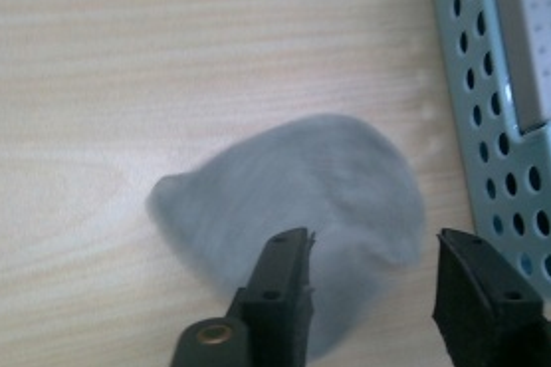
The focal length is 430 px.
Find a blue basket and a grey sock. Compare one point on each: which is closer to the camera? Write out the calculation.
Blue basket: pixel (508, 147), depth: about 15.7 cm
Grey sock: pixel (310, 197), depth: about 17.8 cm
Depths: 15.7 < 17.8
Closer: blue basket
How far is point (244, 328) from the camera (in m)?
0.07
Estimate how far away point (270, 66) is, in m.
0.18
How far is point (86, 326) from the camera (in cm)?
16.8
